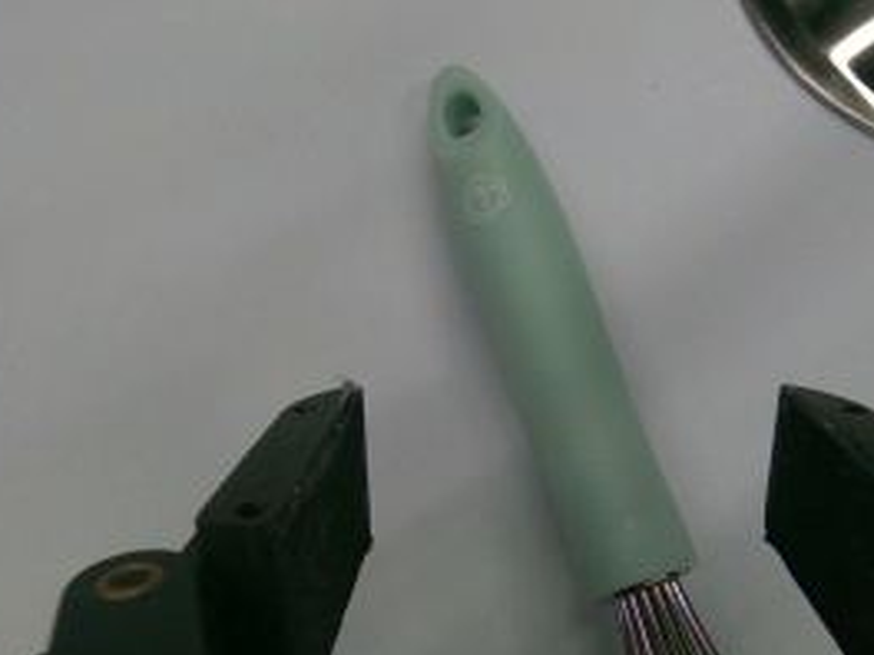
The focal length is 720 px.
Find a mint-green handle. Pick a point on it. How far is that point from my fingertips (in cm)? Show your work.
Where the fingertips would meet: at (554, 445), depth: about 11.4 cm
Mint-green handle: at (524, 272), depth: about 14.8 cm
Forward = object depth - fingertip depth = 14.8 - 11.4 = 3.4 cm
Right of the fingertips: about -0.3 cm
Down from the fingertips: about -3.3 cm
Distance = sqrt(forward^2 + right^2 + down^2) = sqrt(3.4^2 + (-0.3)^2 + (-3.3)^2) = 4.7 cm
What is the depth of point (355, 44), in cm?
18.9
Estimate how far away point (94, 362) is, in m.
0.167
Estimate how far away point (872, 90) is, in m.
0.180
